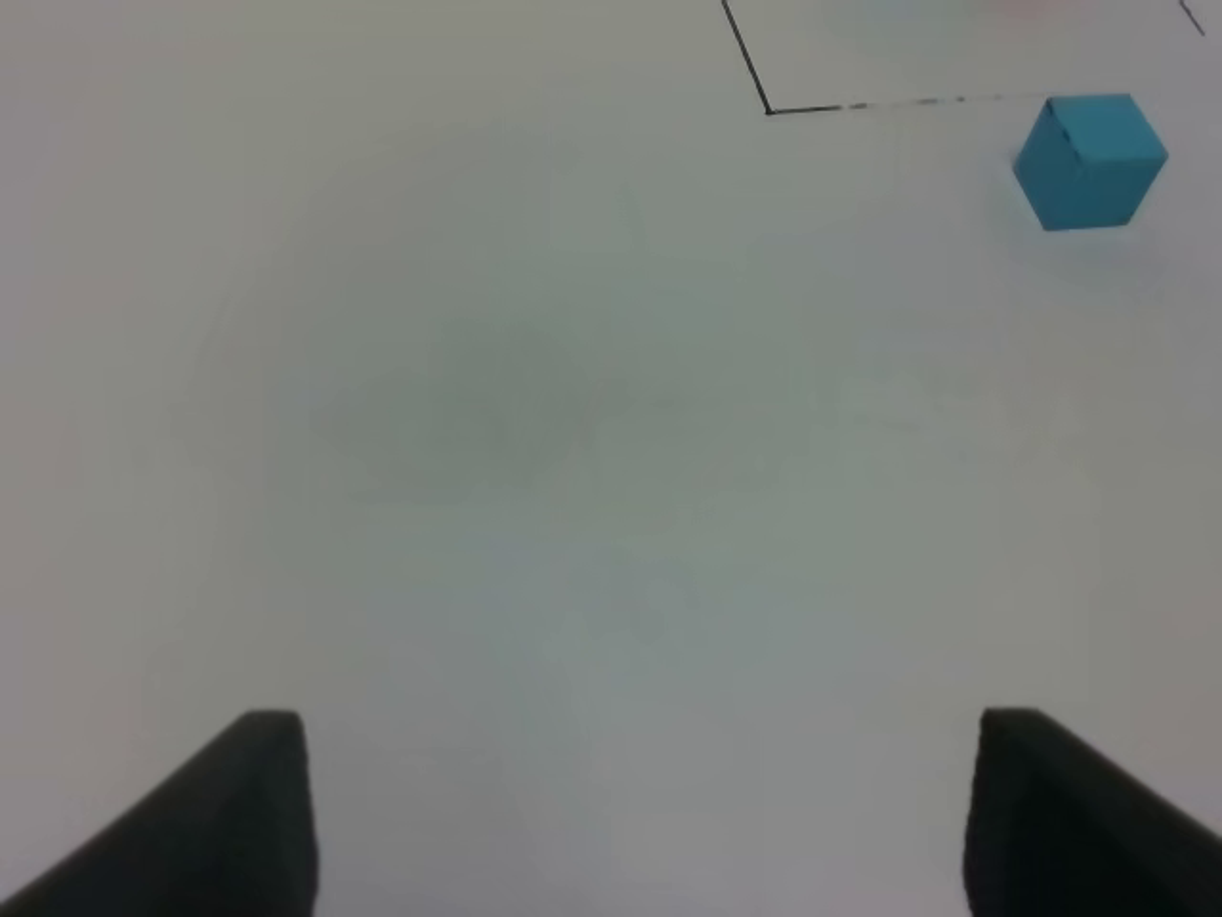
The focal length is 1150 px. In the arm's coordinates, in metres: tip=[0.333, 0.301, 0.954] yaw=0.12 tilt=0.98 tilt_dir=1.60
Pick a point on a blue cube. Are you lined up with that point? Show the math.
Blue cube: at (1093, 157)
Spot straight below the gripper: below the picture
Offset right in the picture: about 0.200 m
Offset up in the picture: about 0.292 m
Picture right, in the arm's axes = (cos(yaw), sin(yaw)) = (cos(0.12), sin(0.12)) = (0.993, 0.120)
Picture up, in the arm's axes = (-sin(yaw), cos(yaw)) = (-0.120, 0.993)
Move = offset right * picture right + offset up * picture up = 0.200 * (0.993, 0.120) + 0.292 * (-0.120, 0.993) = (0.164, 0.314) m
New position = tip + move = (0.333, 0.301) + (0.164, 0.314) = (0.497, 0.615) m
Distance to move = sqrt(0.164^2 + 0.314^2) = 0.354 m
Lined up (within 0.02 m)? 0.354 >= 0.02, so no
